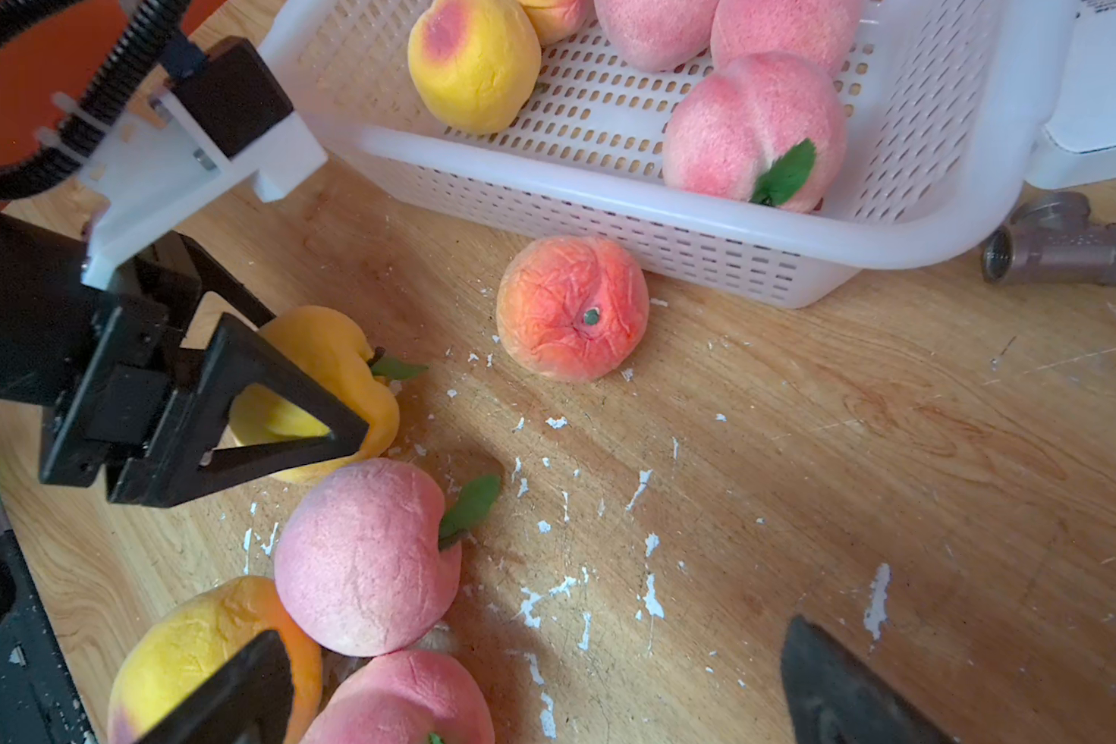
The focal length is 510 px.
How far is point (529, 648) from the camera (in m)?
0.230
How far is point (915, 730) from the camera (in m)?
0.067
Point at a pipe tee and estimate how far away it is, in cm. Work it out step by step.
Position in the image: (1067, 243)
Edge pixels: (1065, 282), (1066, 191)
Size in the image = √((1066 − 1065)² + (282 − 191)²) = 91 px
Real size ≈ 3.8 cm
Depth = focal length × real size / size in the image = 510 × 3.8 / 91 = 21.3 cm
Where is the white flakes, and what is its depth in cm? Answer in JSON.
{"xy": [649, 598], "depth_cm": 22.7}
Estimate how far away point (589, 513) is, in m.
0.247
